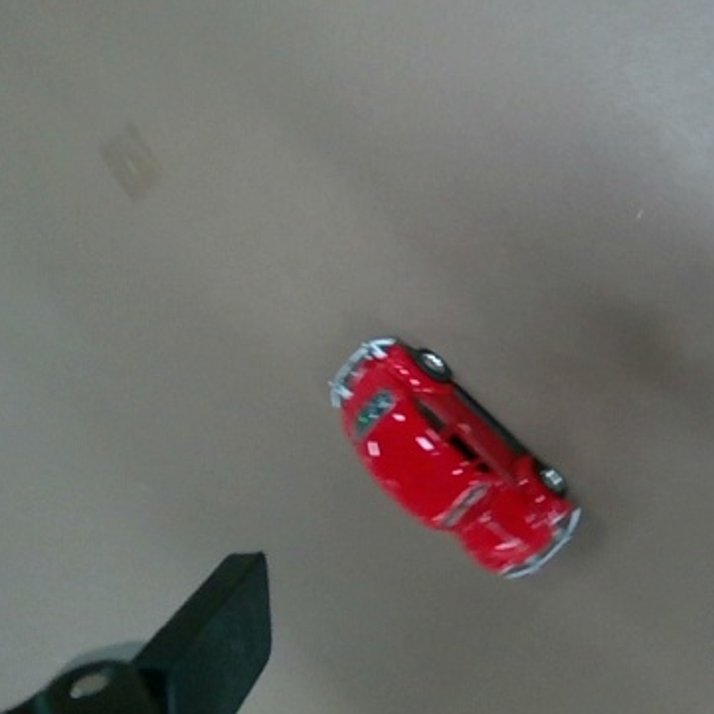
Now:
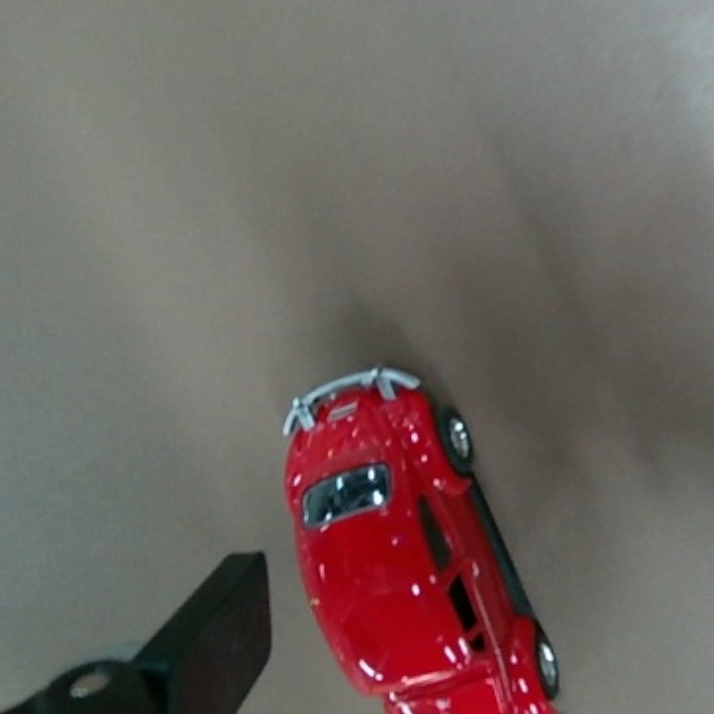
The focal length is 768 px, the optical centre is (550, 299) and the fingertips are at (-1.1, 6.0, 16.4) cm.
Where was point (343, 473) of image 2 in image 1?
[365, 405]
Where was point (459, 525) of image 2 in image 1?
[447, 408]
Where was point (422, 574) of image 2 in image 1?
[431, 440]
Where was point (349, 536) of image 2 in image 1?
[382, 437]
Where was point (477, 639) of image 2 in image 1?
[481, 465]
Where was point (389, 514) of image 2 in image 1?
[399, 416]
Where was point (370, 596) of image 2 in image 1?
[406, 464]
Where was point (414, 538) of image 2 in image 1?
[417, 422]
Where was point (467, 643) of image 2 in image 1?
[476, 470]
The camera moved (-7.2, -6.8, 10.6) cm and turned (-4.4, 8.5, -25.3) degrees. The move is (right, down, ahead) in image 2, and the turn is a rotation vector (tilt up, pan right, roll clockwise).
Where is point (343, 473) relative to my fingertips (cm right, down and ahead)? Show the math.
In image 1: (365, 405)
Lens distortion: small
With the camera's turn undone = (365, 405) rotated by (4.4, -8.5, 25.3) degrees = (227, 232)
Disparity in y = 232 − 473 = -241 px
Pixels from centre = 232 − 299 = -67 px
Depth = (focal length × move down − pixels from centre × move ahead) ÷ disparity = (768 × (-6.8) − (-67) × 10.6) ÷ (-241) = (-5222.4 − (-710.2)) ÷ (-241) = -4512.2 ÷ (-241) = 18.7 cm
Right of the camera = (x − centre x) × depth ÷ focal length = (343 − 550) × 18.7 ÷ 768 = -5.0 cm
Down from the camera = (y − centre y) × depth ÷ focal length = (473 − 299) × 18.7 ÷ 768 = 4.2 cm
From the fingertips = (right, down, depth) − fingertips = (-5.0, 4.2, 18.7) − (-1.1, 6.0, 16.4) = (-3.9, -1.8, 2.3) cm
Would the fingertips close on that exact spot? no
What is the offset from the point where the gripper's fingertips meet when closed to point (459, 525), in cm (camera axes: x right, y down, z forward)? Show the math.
In image 1: (447, 408)
Lens distortion: small
With the camera's turn undone = (447, 408) rotated by (4.4, -8.5, 25.3) degrees = (307, 272)
Disparity in y = 272 − 525 = -253 px
Pixels from centre = 272 − 299 = -27 px
Depth = (focal length × move down − pixels from centre × move ahead) ÷ disparity = (768 × (-6.8) − (-27) × 10.6) ÷ (-253) = (-5222.4 − (-286.2)) ÷ (-253) = -4936.2 ÷ (-253) = 19.5 cm
Right of the camera = (x − centre x) × depth ÷ focal length = (459 − 550) × 19.5 ÷ 768 = -2.3 cm
Down from the camera = (y − centre y) × depth ÷ focal length = (525 − 299) × 19.5 ÷ 768 = 5.7 cm
From the fingertips = (right, down, depth) − fingertips = (-2.3, 5.7, 19.5) − (-1.1, 6.0, 16.4) = (-1.2, -0.3, 3.1) cm
Would the fingertips close on that exact spot? no
